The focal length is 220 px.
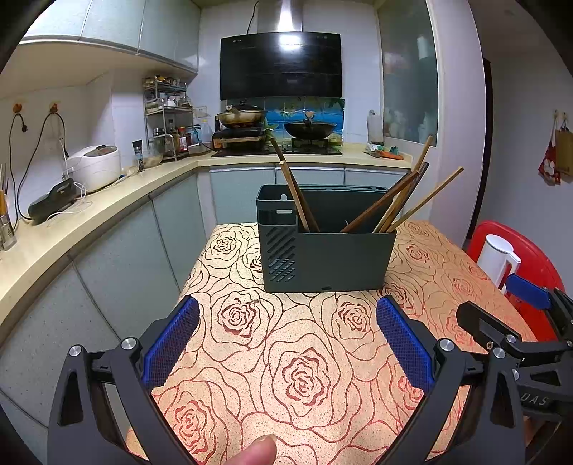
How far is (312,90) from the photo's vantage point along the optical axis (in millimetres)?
1248

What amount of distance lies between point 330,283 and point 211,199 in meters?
1.032

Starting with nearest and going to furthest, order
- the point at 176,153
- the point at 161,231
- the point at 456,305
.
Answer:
the point at 456,305 → the point at 161,231 → the point at 176,153

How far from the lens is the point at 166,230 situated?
33.69 inches

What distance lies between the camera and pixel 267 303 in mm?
342

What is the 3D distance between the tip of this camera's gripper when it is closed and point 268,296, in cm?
23.7

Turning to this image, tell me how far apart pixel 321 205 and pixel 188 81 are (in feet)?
5.617

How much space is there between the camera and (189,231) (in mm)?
1088

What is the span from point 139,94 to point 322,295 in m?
1.467

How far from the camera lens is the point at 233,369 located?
0.768 feet

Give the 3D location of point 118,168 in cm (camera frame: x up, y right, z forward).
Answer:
(33.2, -81.1, 80.1)

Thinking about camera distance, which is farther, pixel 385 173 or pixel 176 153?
pixel 176 153

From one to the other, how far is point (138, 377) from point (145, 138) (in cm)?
148.4

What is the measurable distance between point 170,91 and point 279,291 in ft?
5.017

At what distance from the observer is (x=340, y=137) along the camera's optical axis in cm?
149.6

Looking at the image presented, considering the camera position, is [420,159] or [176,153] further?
[176,153]

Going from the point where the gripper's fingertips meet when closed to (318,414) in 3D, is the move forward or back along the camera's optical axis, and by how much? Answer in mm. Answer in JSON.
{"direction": "forward", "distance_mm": 50}

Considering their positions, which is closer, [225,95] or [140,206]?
[140,206]

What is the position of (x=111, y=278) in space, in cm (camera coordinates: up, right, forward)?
(-12.5, -53.1, 51.1)

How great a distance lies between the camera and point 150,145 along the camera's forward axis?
3.739ft

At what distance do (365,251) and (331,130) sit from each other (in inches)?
44.24

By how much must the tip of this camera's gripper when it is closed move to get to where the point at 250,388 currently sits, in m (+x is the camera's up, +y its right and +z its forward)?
(-0.142, -0.041, 0.080)

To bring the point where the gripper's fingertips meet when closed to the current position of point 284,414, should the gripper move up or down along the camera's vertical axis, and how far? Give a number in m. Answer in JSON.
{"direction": "down", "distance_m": 0.157}

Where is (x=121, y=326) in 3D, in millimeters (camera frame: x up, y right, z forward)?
(-290, -532, 524)

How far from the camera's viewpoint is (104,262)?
1.577 feet

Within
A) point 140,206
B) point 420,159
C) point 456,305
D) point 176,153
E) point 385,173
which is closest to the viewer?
point 420,159

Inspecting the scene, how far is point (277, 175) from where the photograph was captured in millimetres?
1122
